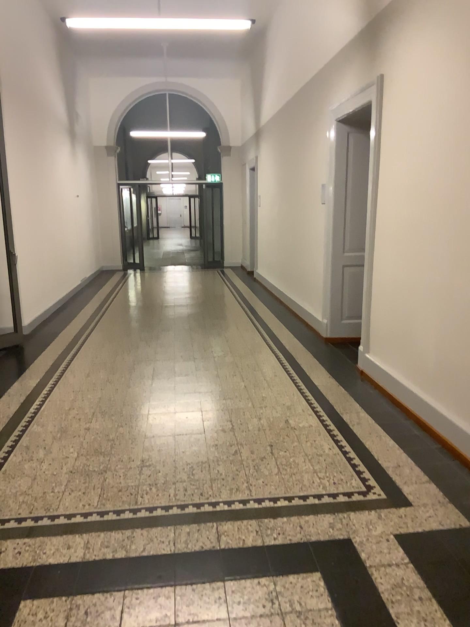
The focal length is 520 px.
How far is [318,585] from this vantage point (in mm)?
2080

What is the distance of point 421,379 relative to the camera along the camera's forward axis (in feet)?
11.8

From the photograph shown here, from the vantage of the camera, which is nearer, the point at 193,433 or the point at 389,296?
the point at 193,433

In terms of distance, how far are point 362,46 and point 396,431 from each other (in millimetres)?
3344

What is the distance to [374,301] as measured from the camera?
4.43 m

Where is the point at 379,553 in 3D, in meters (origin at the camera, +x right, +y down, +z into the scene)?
(0.63, 1.07, 2.26)

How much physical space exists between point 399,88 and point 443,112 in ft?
2.55

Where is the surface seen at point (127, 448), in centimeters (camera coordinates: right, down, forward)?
(-67, 89, 327)

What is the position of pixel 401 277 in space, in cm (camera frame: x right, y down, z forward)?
(126, -22, 390)

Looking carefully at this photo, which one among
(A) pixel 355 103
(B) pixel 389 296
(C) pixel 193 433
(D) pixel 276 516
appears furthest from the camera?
(A) pixel 355 103

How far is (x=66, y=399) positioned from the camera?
13.4ft

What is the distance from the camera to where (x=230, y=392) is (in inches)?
167

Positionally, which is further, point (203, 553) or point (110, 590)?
point (203, 553)

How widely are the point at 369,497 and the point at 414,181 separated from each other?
217 cm

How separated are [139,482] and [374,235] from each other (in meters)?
2.79

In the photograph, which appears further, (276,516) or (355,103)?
(355,103)

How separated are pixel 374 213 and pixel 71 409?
291 cm

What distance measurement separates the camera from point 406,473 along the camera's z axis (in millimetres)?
2918

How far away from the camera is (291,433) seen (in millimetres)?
3455

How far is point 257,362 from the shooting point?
495 cm

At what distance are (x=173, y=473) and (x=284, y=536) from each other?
82cm

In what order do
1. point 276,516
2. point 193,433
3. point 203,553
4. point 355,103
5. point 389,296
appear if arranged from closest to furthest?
1. point 203,553
2. point 276,516
3. point 193,433
4. point 389,296
5. point 355,103

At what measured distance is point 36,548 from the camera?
7.58 ft
